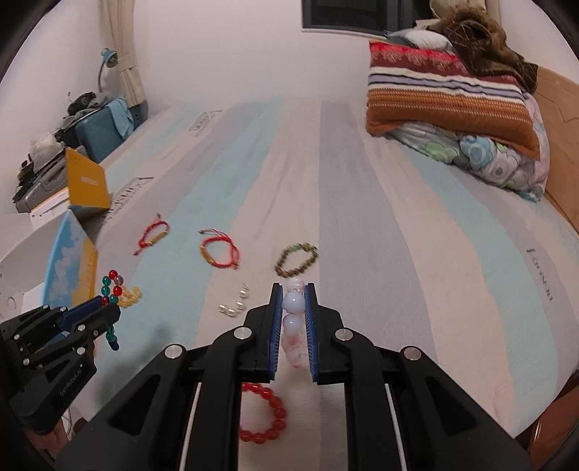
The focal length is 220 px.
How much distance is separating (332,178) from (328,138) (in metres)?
0.273

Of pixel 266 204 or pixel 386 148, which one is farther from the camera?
pixel 386 148

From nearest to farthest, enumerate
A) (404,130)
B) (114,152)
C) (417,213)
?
(417,213) < (404,130) < (114,152)

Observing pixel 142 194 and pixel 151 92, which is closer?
pixel 142 194

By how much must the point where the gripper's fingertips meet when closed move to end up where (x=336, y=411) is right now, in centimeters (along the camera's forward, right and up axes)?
(4.6, 4.0, -14.4)

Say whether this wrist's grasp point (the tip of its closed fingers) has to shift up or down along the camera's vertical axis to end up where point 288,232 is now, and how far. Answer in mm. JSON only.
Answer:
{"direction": "up", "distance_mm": 44}

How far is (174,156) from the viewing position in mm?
644

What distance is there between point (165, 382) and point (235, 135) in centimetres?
81.1

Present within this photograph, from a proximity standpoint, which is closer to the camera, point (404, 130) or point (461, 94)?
point (461, 94)

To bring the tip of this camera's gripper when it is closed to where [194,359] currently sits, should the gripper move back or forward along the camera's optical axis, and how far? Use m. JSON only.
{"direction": "back", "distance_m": 0.066}

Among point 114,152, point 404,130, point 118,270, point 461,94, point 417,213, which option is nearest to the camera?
point 118,270

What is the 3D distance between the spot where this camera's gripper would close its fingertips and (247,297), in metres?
0.162

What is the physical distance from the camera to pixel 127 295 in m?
0.260

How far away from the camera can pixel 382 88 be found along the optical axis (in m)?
0.612

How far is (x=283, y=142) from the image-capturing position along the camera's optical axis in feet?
2.176

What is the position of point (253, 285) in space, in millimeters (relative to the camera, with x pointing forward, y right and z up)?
(287, -56, -65)

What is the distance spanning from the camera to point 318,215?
1.295 feet

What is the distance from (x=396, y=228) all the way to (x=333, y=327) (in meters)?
0.337

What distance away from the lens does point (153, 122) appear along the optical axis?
0.906m

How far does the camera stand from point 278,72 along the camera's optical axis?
90.2 centimetres

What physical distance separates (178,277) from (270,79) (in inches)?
42.22

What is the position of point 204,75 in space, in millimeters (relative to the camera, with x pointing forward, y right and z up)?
(895, -492, 865)

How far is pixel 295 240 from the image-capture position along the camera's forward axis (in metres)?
0.349

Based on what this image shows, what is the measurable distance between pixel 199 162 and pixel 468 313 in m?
0.718

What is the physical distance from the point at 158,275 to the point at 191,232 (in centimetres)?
10.1

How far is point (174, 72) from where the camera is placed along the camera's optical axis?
85.4cm

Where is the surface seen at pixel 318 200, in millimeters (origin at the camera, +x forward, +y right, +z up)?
(433, 44, 71)
